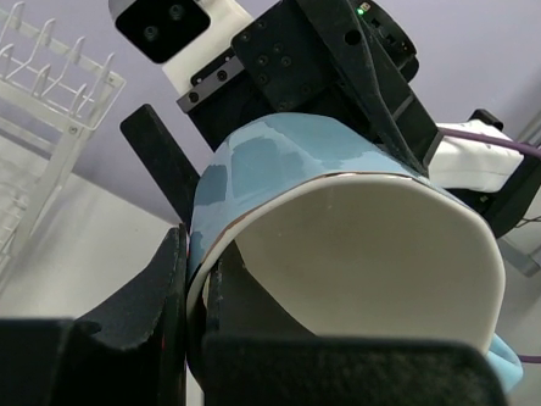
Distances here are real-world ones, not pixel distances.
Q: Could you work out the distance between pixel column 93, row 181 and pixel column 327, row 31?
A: Approx. 27.0 inches.
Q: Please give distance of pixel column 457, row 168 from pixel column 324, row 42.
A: Approx. 11.7 inches.
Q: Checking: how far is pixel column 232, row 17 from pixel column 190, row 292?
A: Approx. 7.8 inches.
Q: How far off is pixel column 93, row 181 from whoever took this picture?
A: Approx. 32.0 inches.
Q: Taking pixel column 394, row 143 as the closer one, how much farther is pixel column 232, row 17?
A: Approx. 2.6 inches.
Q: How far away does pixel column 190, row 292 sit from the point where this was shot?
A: Approx. 3.7 inches.
